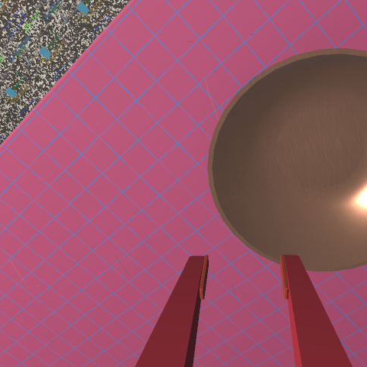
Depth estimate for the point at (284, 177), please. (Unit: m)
0.293 m
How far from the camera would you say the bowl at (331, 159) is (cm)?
28.0 cm
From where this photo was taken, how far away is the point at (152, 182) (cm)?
32.1 cm
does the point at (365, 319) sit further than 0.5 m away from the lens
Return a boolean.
False
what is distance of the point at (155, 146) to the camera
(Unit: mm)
307 mm
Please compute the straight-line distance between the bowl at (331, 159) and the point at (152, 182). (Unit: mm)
136 mm
